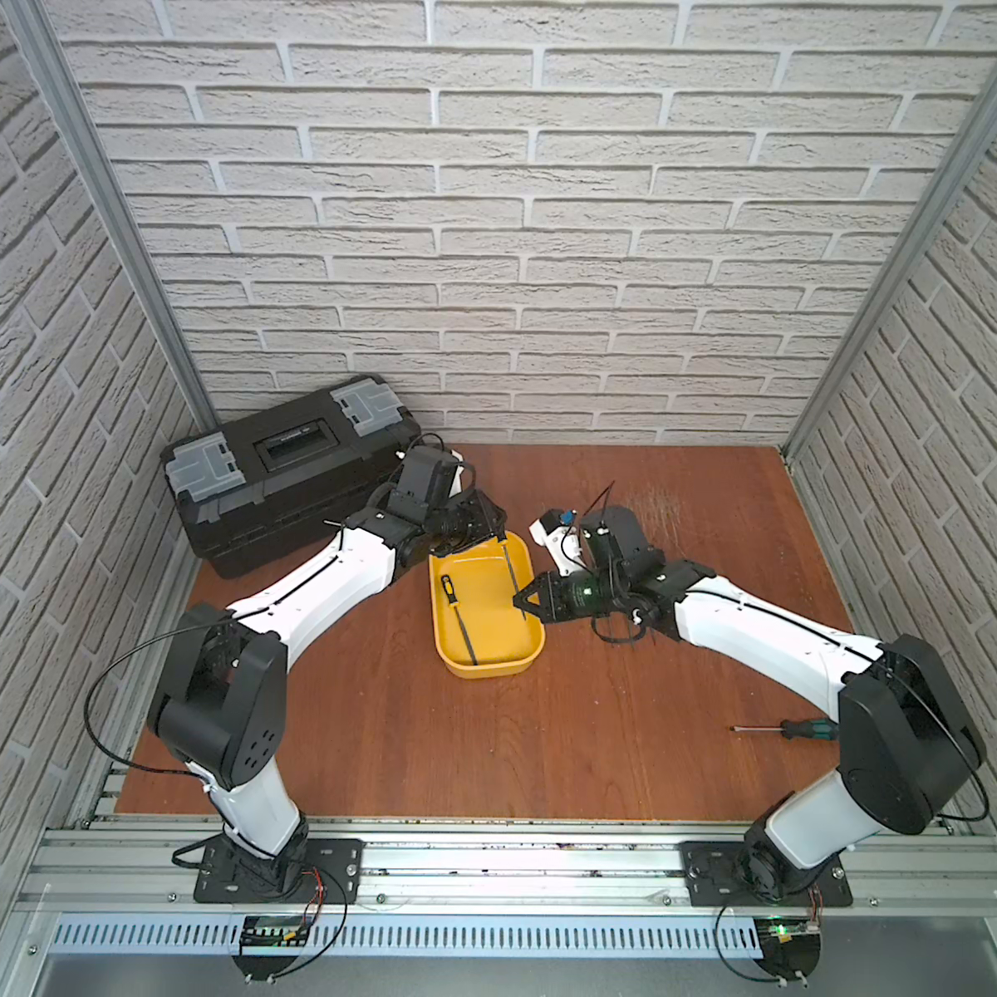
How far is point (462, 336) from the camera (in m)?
1.08
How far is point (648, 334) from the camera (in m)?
1.07
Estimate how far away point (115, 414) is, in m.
0.92
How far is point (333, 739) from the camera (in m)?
0.86
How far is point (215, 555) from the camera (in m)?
0.94
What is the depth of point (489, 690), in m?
0.91
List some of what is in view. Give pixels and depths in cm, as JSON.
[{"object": "black plastic toolbox", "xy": [273, 488], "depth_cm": 94.1}]
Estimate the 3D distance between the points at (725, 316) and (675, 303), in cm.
9.7
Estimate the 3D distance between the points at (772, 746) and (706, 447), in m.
0.62
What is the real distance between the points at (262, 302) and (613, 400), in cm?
66.8
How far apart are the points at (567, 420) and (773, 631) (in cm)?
74.7
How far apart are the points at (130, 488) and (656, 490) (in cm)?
92.2
